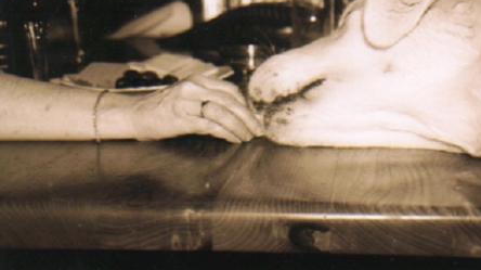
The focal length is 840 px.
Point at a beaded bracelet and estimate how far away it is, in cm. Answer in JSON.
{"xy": [96, 115], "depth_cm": 93.5}
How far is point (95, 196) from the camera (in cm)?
76.1
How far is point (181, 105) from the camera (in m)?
0.903
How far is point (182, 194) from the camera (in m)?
0.760
